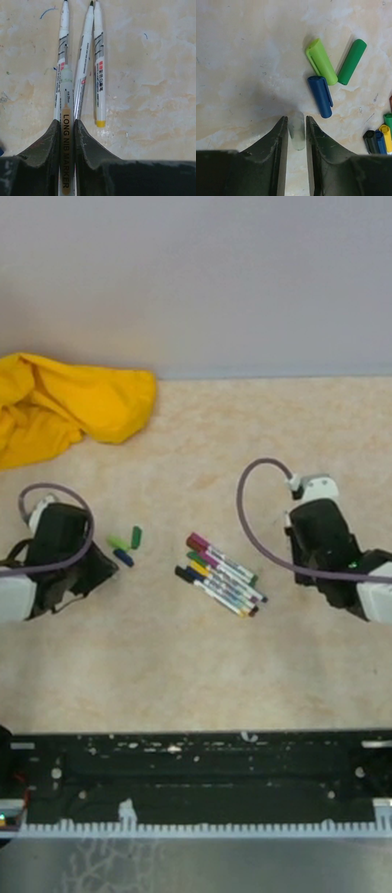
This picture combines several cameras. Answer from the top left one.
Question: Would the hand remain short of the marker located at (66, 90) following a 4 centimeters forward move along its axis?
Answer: nope

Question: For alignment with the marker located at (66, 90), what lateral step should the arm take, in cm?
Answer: left by 0.2 centimeters

